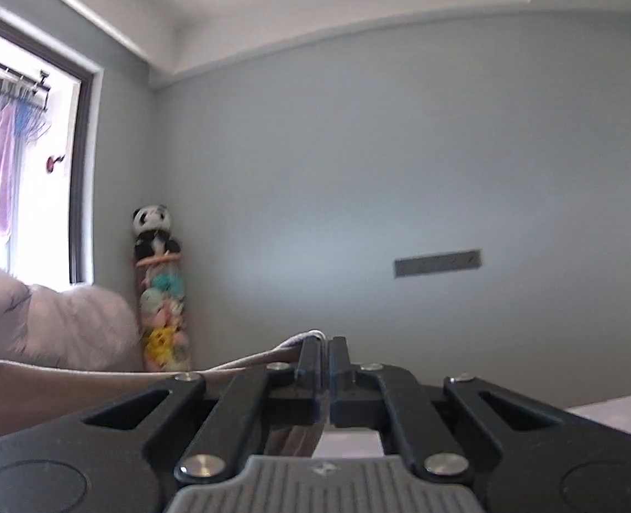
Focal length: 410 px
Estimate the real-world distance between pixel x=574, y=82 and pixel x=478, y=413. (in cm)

Roughly 248 cm.

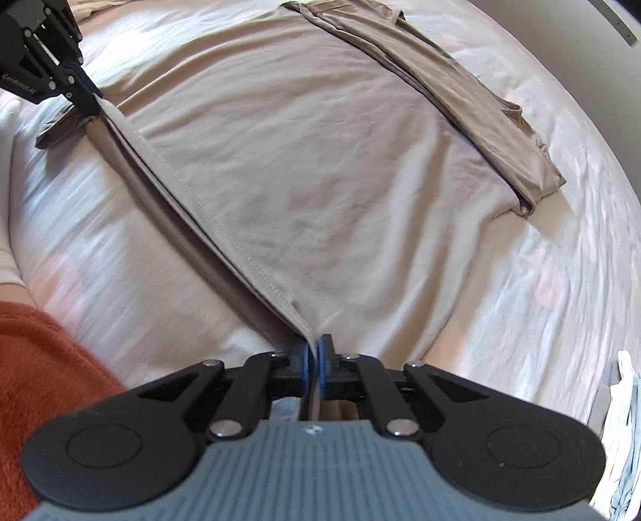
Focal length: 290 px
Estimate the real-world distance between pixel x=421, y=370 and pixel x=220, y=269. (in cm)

Roughly 13 cm.

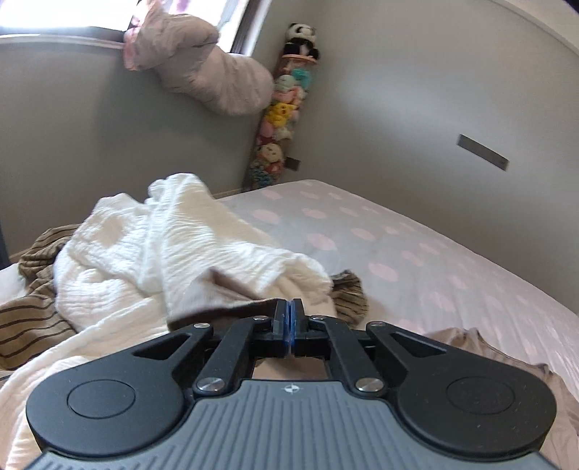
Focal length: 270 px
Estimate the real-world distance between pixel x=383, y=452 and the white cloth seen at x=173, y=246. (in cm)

Roughly 24 cm.

